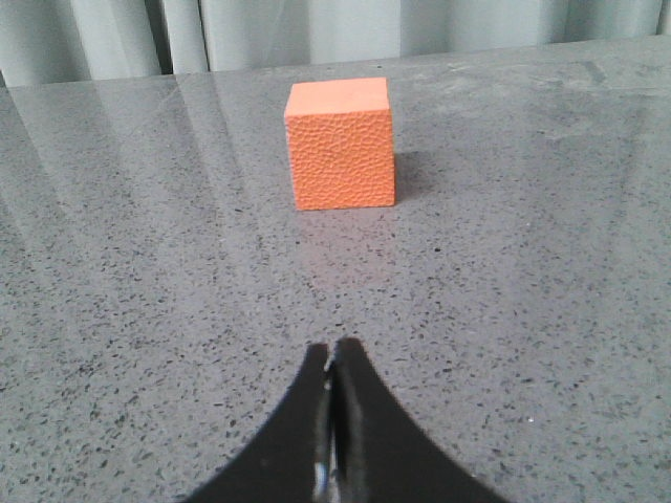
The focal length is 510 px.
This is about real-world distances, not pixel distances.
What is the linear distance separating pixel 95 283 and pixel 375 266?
14.2 centimetres

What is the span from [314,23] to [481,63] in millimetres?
200

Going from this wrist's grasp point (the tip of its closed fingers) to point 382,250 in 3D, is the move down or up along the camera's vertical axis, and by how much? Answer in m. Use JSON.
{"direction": "up", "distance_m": 0.026}

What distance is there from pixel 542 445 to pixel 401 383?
0.167 feet

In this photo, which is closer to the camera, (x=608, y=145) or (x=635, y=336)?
(x=635, y=336)

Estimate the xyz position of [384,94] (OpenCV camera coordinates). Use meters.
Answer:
(0.030, -0.083, 0.298)

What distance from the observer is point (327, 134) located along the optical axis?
286 mm

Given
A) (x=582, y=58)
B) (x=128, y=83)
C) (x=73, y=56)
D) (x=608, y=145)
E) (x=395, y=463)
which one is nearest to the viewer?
(x=395, y=463)

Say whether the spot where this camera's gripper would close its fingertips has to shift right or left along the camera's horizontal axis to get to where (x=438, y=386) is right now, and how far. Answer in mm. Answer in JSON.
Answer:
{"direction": "right", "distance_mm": 36}

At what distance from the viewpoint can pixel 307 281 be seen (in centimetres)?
25.1

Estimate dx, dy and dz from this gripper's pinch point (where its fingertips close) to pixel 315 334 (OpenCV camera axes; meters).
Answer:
(-0.010, 0.009, 0.102)

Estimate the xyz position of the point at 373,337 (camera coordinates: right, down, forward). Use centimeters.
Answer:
(1.7, 4.1, 21.4)

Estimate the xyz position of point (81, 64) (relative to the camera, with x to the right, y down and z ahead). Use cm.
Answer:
(-31.6, -22.0, 65.6)

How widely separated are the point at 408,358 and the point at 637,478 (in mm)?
82

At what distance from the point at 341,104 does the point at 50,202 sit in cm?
21.0

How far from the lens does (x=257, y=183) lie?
0.352m

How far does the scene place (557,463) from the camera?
0.528 feet

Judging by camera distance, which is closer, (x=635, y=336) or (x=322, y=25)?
(x=635, y=336)

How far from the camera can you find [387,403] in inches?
3.34

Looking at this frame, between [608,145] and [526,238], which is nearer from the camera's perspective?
[526,238]

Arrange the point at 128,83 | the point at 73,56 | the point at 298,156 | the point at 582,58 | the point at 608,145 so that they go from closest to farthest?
1. the point at 298,156
2. the point at 608,145
3. the point at 582,58
4. the point at 128,83
5. the point at 73,56

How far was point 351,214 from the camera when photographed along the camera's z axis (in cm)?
30.4

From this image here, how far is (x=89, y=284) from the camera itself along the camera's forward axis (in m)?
0.264

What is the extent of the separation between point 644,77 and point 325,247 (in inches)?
15.17

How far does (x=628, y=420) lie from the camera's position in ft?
0.563

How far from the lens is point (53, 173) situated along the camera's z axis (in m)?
0.395

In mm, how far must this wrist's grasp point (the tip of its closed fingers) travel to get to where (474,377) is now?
92
